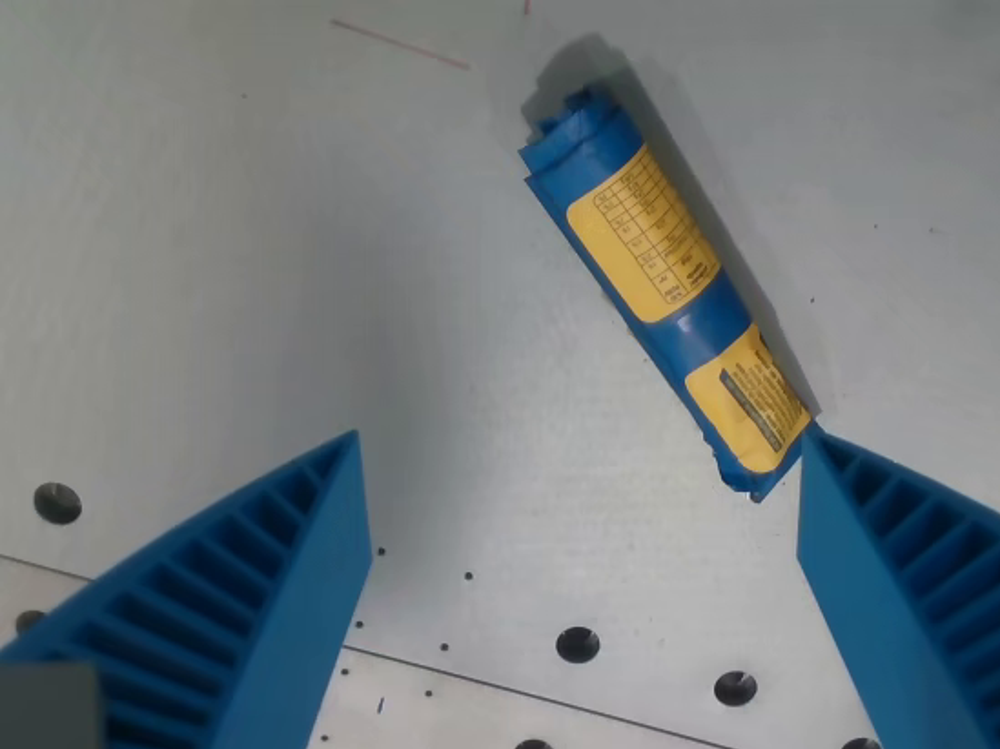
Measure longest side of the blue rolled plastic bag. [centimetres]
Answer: ~14.5 cm
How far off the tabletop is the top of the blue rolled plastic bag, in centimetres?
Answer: ~2.8 cm
